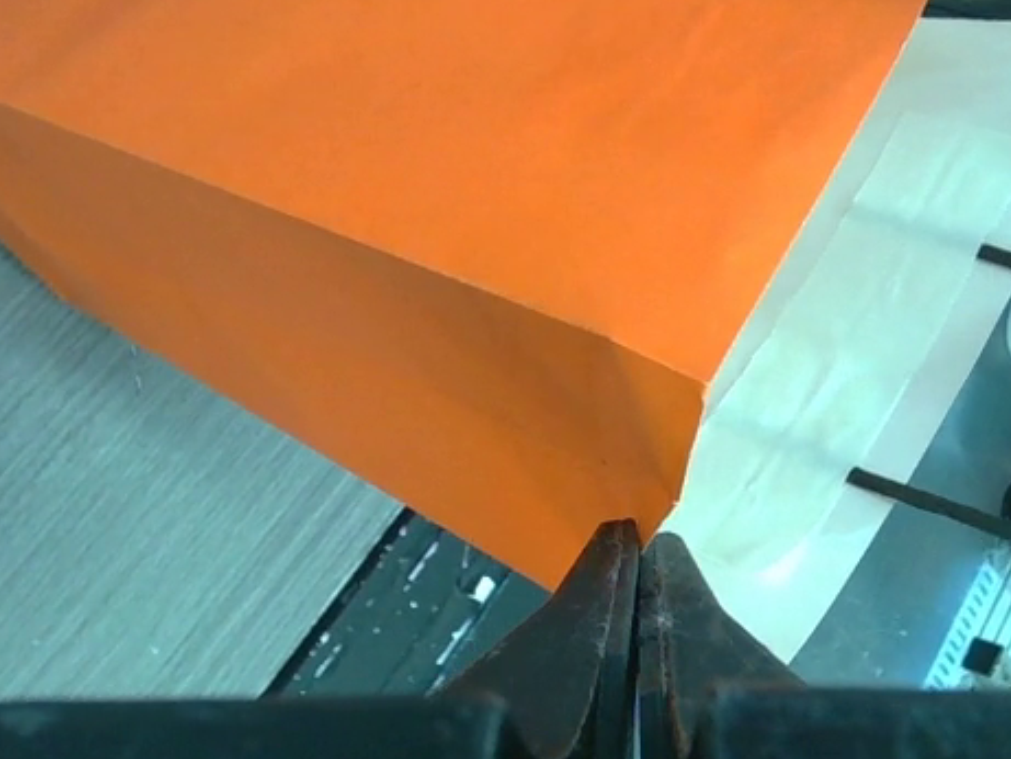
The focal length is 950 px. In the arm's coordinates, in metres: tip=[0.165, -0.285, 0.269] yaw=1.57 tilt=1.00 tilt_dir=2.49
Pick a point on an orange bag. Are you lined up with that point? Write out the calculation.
Orange bag: at (406, 139)
Where the gripper would land, going straight down: (520, 502)
Error right in the picture ≈ -0.024 m
Error up in the picture ≈ 0.061 m
Picture right, in the arm's axes = (cos(yaw), sin(yaw)) = (cos(1.57), sin(1.57)) = (0.001, 1.000)
Picture up, in the arm's axes = (-sin(yaw), cos(yaw)) = (-1.000, 0.001)
Move = error right × picture right + error up × picture up = -0.024 × (0.001, 1.000) + 0.061 × (-1.000, 0.001) = (-0.061, -0.024) m
Goal = tip + move = (0.165, -0.285) + (-0.061, -0.024) = (0.104, -0.309) m
Length of the move = √((-0.061)² + (-0.024)²) = 0.066 m
Lined up (within 0.02 m)? 0.066 ≥ 0.02, so no
